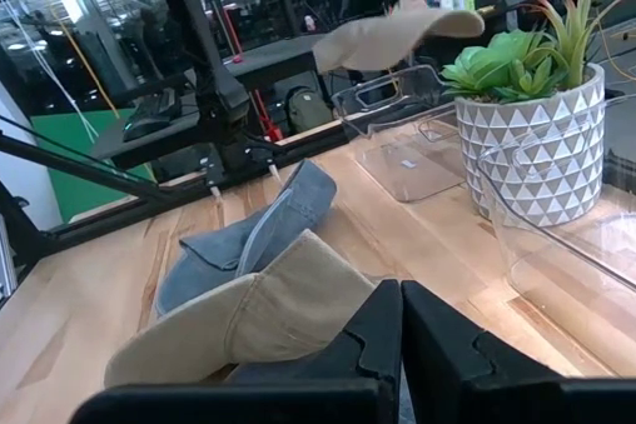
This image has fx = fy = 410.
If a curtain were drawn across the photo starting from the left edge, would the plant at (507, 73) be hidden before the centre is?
no
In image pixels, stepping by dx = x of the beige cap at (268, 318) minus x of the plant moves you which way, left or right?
left
